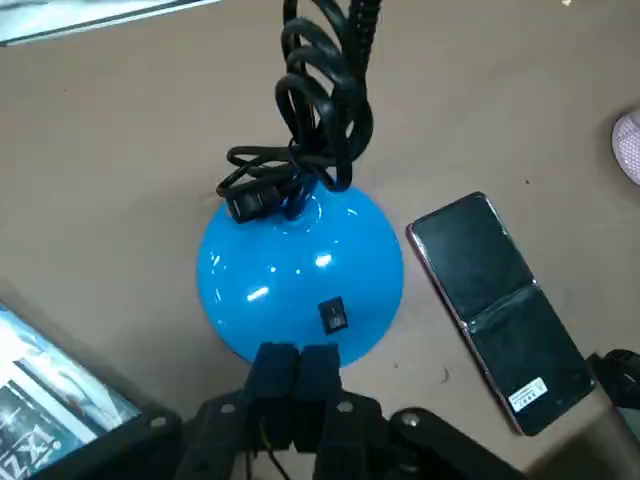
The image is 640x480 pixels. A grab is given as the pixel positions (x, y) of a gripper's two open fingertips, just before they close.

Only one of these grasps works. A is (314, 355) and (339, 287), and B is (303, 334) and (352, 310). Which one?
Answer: B

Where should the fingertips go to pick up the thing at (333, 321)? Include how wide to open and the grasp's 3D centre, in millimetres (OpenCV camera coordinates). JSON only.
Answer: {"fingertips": [[306, 332], [346, 303]], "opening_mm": 32, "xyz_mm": [2, 47, 247]}

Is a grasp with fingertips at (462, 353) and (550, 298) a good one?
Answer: Yes

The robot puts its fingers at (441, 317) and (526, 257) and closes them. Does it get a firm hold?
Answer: Yes

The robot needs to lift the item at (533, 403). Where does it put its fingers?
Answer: [[452, 336], [539, 279]]

